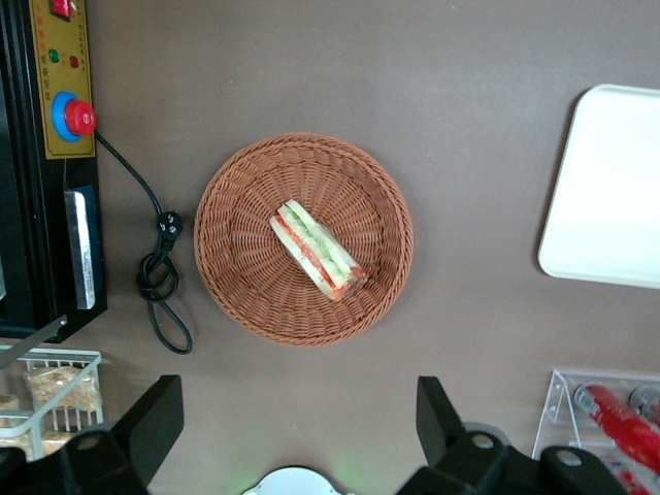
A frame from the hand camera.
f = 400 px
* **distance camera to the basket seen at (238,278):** 58.5 centimetres.
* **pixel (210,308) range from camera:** 62.0 centimetres.
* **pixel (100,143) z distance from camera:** 55.3 centimetres.
